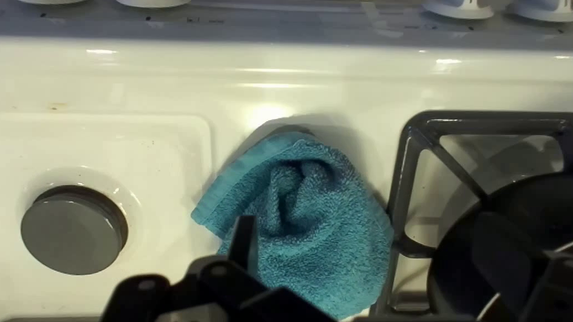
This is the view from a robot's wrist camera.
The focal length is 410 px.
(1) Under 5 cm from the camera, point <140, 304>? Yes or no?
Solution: no
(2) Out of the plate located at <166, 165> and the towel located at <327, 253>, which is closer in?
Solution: Depth-wise, of the plate located at <166, 165> and the towel located at <327, 253>, the nearer is the towel.
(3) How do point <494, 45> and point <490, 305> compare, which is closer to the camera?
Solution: Checking point <494, 45> against point <490, 305>, the one with less depth is point <490, 305>.
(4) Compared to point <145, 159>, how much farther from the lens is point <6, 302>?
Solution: The depth of point <6, 302> exceeds that of point <145, 159> by 6.3 cm.
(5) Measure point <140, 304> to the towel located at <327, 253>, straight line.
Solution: The vector from point <140, 304> to the towel located at <327, 253> has a length of 20.0 cm.
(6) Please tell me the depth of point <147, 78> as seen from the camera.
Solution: The distance between the camera and point <147, 78> comes out to 29.0 cm.
